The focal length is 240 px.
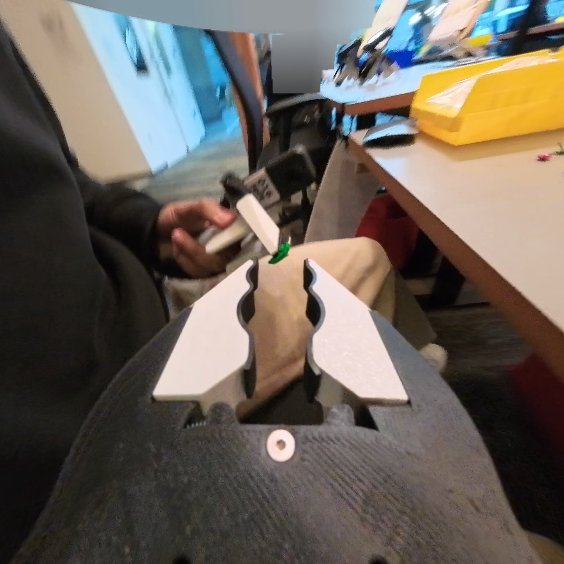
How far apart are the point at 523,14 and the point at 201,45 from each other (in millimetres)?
5229

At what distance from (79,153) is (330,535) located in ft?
14.89

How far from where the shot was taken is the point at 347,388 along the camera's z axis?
0.213 feet

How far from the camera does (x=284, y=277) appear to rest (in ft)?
1.25

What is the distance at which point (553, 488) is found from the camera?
555 millimetres

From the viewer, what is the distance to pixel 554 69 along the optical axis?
36.1 cm

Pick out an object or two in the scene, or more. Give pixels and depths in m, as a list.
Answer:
- yellow box (494,103): 0.394 m
- pale table (457,189): 0.320 m

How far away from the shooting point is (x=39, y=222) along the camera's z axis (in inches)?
6.69

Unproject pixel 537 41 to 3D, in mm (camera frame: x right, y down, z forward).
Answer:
(2122, -2002, 1968)

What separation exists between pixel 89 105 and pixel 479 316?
447.1cm

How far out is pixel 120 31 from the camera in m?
3.25

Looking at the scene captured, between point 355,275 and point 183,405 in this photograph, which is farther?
point 355,275

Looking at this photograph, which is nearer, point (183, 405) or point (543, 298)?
point (183, 405)

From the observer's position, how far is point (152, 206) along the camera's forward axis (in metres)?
0.29

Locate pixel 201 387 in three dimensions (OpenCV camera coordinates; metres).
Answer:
(-0.022, 0.029, 0.065)

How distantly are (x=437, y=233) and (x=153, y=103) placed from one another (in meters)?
5.06

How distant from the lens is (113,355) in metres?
0.20

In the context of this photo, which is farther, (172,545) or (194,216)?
(194,216)
